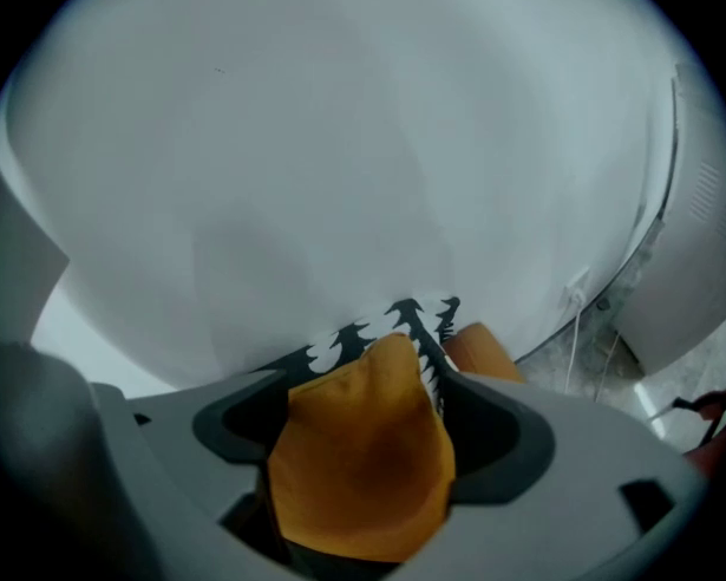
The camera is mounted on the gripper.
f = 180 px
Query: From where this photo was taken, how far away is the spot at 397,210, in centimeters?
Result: Maybe 12.4 cm.
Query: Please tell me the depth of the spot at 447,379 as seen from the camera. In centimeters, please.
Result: That's 7.4 cm.
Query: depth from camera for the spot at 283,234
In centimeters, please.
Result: Roughly 12.3 cm.
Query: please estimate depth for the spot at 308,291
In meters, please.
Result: 0.160 m or so.
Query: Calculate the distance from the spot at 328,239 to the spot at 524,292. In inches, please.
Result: That's roughly 11.2 in.
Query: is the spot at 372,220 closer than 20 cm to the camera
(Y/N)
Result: Y
